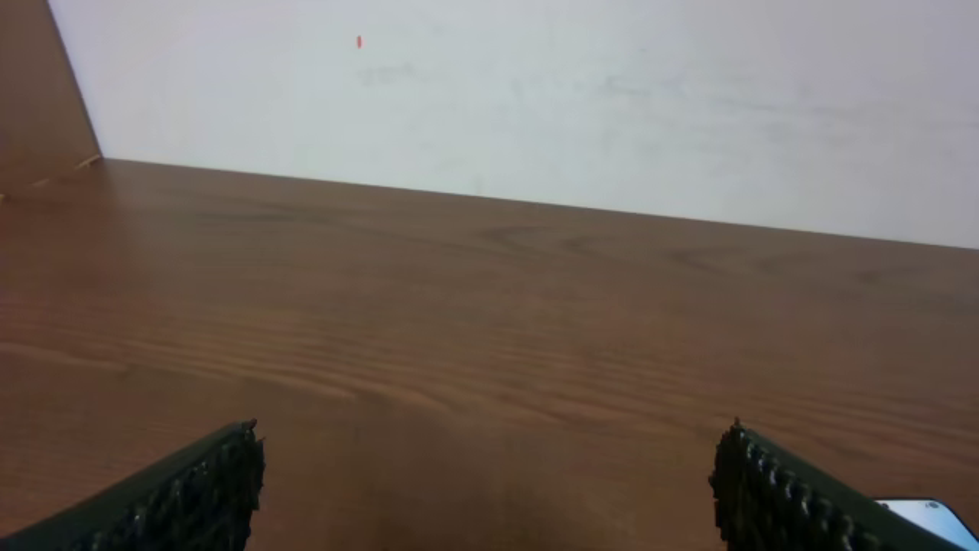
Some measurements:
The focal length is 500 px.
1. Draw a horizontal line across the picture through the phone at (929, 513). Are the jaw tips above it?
yes
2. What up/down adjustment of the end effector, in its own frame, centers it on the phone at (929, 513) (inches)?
down by 6
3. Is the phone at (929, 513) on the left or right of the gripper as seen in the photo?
right
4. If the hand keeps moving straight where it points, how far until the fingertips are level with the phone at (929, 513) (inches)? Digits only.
4
